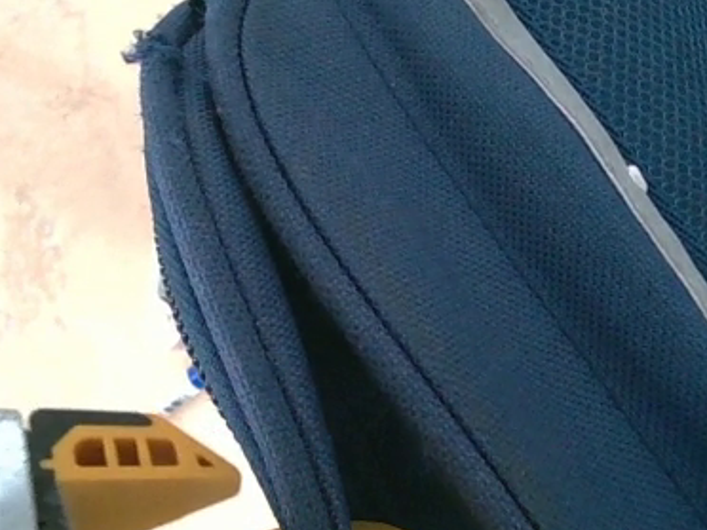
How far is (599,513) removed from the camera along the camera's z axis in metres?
0.089

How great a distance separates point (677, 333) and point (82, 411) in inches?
7.34

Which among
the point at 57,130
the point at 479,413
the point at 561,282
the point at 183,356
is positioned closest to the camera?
the point at 479,413

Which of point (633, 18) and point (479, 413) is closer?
point (479, 413)

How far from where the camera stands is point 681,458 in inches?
4.12

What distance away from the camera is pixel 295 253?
0.085 m

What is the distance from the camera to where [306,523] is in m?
0.073

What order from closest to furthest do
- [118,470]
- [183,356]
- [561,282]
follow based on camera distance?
[561,282] < [118,470] < [183,356]

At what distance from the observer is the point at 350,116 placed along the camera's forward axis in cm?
9.6

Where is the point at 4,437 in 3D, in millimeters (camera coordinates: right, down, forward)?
(-73, 36, 153)

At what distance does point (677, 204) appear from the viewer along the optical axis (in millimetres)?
114

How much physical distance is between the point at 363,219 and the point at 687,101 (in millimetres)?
63

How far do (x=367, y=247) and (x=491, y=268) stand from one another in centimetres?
2.0

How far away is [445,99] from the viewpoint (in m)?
0.106

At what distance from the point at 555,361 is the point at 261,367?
43 millimetres

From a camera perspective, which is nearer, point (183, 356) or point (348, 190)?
point (348, 190)

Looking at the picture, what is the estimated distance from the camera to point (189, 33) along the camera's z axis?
97 mm

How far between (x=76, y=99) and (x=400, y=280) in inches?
20.36

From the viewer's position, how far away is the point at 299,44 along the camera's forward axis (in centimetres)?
9.7

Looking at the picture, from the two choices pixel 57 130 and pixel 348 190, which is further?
pixel 57 130

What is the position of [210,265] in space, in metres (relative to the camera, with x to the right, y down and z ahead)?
(-0.015, 0.000, 0.080)

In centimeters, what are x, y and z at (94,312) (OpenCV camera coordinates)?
(-17.0, 3.1, 48.3)

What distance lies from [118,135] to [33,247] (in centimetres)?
11.6
